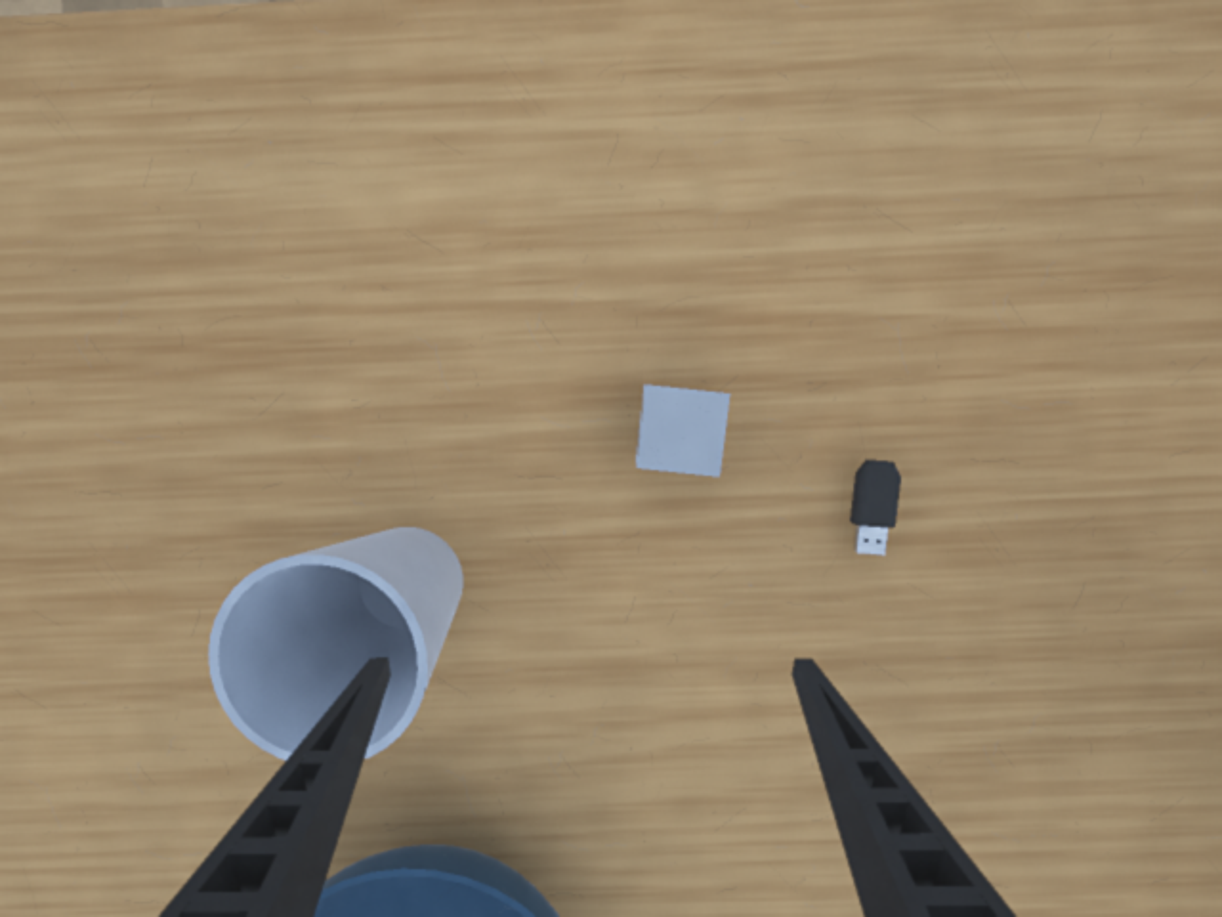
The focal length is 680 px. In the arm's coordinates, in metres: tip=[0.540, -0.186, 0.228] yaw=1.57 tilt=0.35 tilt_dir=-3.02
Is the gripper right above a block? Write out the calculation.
Block: at (682, 430)
Spot straight below the gripper: (610, 512)
Gap right in the image ≈ 0.028 m
Gap up in the image ≈ 0.038 m
Image right, in the arm's axes = (cos(yaw), sin(yaw)) = (cos(1.57), sin(1.57)) = (0.001, 1.000)
Image up, in the arm's axes = (-sin(yaw), cos(yaw)) = (-1.000, 0.001)
Move = gap right × image right + gap up × image up = 0.028 × (0.001, 1.000) + 0.038 × (-1.000, 0.001) = (-0.038, 0.028) m
Goal = tip + move = (0.540, -0.186) + (-0.038, 0.028) = (0.502, -0.158) m
Distance to move = √((-0.038)² + 0.028²) = 0.047 m
Lined up (within 0.02 m)? 0.047 ≥ 0.02, so no
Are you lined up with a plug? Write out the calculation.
Plug: at (875, 505)
Spot straight below the gripper: (610, 512)
Gap right in the image ≈ 0.110 m
Gap up in the image ≈ 0.007 m
Image right, in the arm's axes = (cos(yaw), sin(yaw)) = (cos(1.57), sin(1.57)) = (0.001, 1.000)
Image up, in the arm's axes = (-sin(yaw), cos(yaw)) = (-1.000, 0.001)
Move = gap right × image right + gap up × image up = 0.110 × (0.001, 1.000) + 0.007 × (-1.000, 0.001) = (-0.007, 0.110) m
Goal = tip + move = (0.540, -0.186) + (-0.007, 0.110) = (0.533, -0.076) m
Distance to move = √((-0.007)² + 0.110²) = 0.110 m
Lined up (within 0.02 m)? 0.110 ≥ 0.02, so no
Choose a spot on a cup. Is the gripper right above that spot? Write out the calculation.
Cup: at (331, 633)
Spot straight below the gripper: (610, 512)
Gap right in the image ≈ -0.109 m
Gap up in the image ≈ -0.044 m
Image right, in the arm's axes = (cos(yaw), sin(yaw)) = (cos(1.57), sin(1.57)) = (0.001, 1.000)
Image up, in the arm's axes = (-sin(yaw), cos(yaw)) = (-1.000, 0.001)
Move = gap right × image right + gap up × image up = -0.109 × (0.001, 1.000) + (-0.044) × (-1.000, 0.001) = (0.044, -0.109) m
Goal = tip + move = (0.540, -0.186) + (0.044, -0.109) = (0.584, -0.295) m
Distance to move = √(0.044² + (-0.109)²) = 0.118 m
Lined up (within 0.02 m)? 0.118 ≥ 0.02, so no
